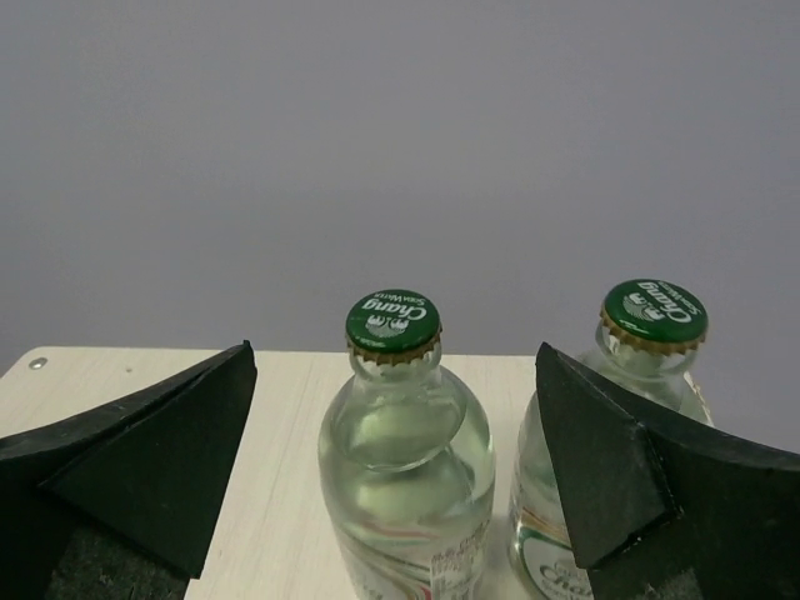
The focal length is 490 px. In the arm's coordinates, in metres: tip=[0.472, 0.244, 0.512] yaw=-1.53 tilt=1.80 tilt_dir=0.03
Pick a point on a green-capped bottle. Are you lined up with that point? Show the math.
Green-capped bottle: at (406, 453)
Going straight down, the gripper lands at: (392, 358)
Gap right in the picture ≈ 0.002 m
Gap up in the picture ≈ -0.019 m
Picture right, in the arm's axes = (cos(yaw), sin(yaw)) = (cos(-1.53), sin(-1.53)) = (0.041, -0.999)
Picture up, in the arm's axes = (-sin(yaw), cos(yaw)) = (0.999, 0.041)
Move = gap right × picture right + gap up × picture up = 0.002 × (0.041, -0.999) + (-0.019) × (0.999, 0.041) = (-0.019, -0.003) m
Target = tip + move = (0.472, 0.244) + (-0.019, -0.003) = (0.453, 0.241) m
Distance to move = √((-0.019)² + (-0.003)²) = 0.019 m
Lined up (within 0.02 m)? 0.019 < 0.02, so yes
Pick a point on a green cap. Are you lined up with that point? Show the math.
Green cap: at (654, 315)
Going straight down, the gripper lands at: (392, 358)
Gap right in the picture ≈ 0.071 m
Gap up in the picture ≈ -0.007 m (measured in the arm's xy plane; from this camera angle, the point appears above the landing spot)
Picture right, in the arm's axes = (cos(yaw), sin(yaw)) = (cos(-1.53), sin(-1.53)) = (0.041, -0.999)
Picture up, in the arm's axes = (-sin(yaw), cos(yaw)) = (0.999, 0.041)
Move = gap right × picture right + gap up × picture up = 0.071 × (0.041, -0.999) + (-0.007) × (0.999, 0.041) = (-0.004, -0.071) m
Target = tip + move = (0.472, 0.244) + (-0.004, -0.071) = (0.468, 0.173) m
Distance to move = √((-0.004)² + (-0.071)²) = 0.071 m
Lined up (within 0.02 m)? 0.071 ≥ 0.02, so no
